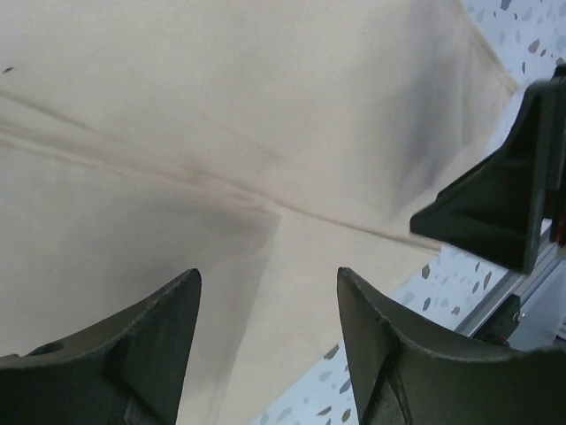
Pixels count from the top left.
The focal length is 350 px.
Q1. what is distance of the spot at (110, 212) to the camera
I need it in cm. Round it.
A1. about 16cm

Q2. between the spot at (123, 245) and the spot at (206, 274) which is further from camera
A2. the spot at (206, 274)

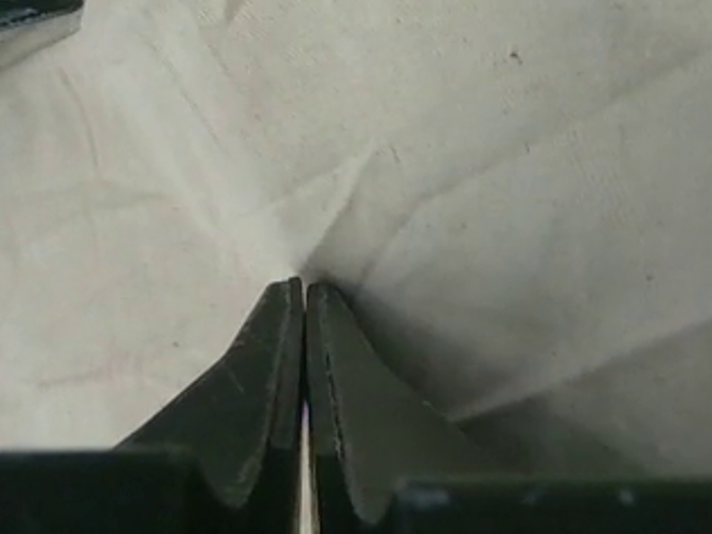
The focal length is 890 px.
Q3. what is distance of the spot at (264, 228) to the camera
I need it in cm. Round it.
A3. about 15cm

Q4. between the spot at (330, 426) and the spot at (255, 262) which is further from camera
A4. the spot at (255, 262)

